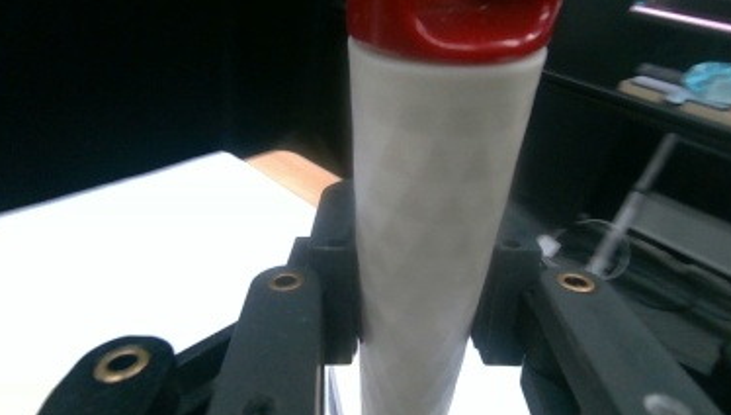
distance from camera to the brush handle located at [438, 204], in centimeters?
5.9 centimeters

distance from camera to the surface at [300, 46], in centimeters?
137.1 centimeters

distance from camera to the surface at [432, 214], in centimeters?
6.0 centimeters

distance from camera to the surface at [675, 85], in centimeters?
100.2 centimeters

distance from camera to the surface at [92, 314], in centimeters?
30.1 centimeters

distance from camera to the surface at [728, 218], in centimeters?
127.5 centimeters

